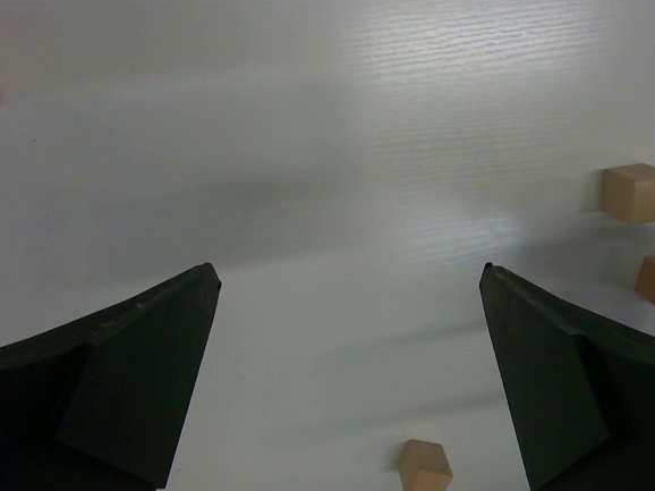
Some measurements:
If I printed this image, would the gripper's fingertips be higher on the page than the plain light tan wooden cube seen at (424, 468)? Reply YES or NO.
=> YES
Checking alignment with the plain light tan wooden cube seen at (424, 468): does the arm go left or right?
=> right
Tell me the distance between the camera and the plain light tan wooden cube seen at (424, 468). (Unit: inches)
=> 13.2 in
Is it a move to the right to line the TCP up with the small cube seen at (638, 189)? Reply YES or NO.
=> YES
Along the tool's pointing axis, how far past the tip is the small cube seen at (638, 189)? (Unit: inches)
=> 4.1 in
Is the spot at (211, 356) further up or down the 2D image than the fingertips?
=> down
